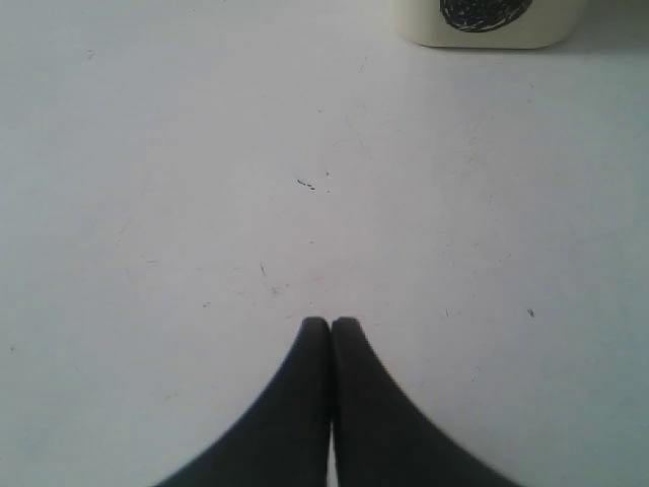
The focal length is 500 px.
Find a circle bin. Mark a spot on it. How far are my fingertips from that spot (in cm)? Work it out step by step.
Where the fingertips would meet: pixel (329, 354), depth: about 12.0 cm
Circle bin: pixel (487, 25), depth: about 39.1 cm
Ahead = object depth - fingertip depth = 39.1 - 12.0 = 27.1 cm
Right of the fingertips: about 12.6 cm
Down from the fingertips: about -18.3 cm
Total distance = sqrt(ahead^2 + right^2 + down^2) = sqrt(27.1^2 + 12.6^2 + (-18.3)^2) = 35.0 cm
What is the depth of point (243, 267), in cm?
27.7
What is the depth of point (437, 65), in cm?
40.6
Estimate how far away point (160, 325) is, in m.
0.255
